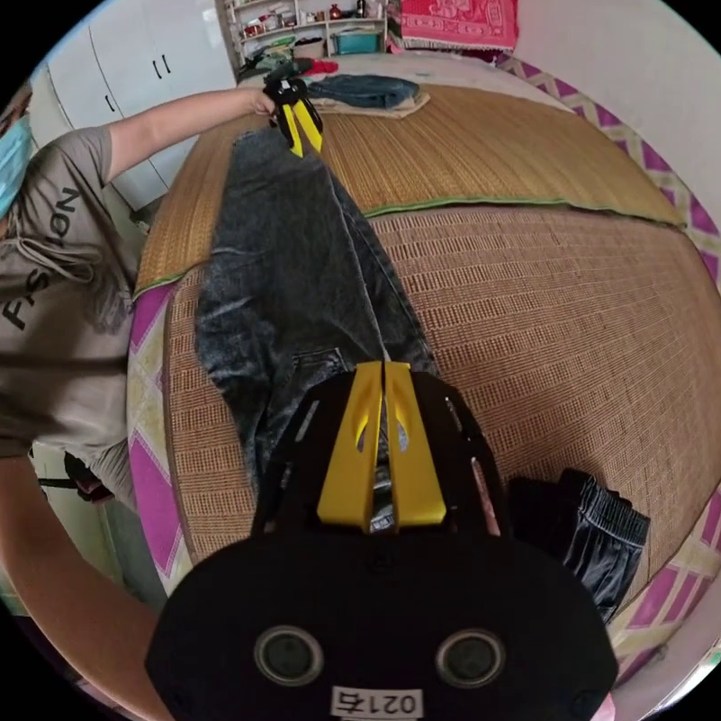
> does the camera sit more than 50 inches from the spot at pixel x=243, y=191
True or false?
false
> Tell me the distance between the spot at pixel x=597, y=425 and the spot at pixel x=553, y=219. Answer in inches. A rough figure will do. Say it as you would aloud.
twenty-two inches
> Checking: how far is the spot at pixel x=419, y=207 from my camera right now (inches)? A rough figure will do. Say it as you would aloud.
twenty-one inches
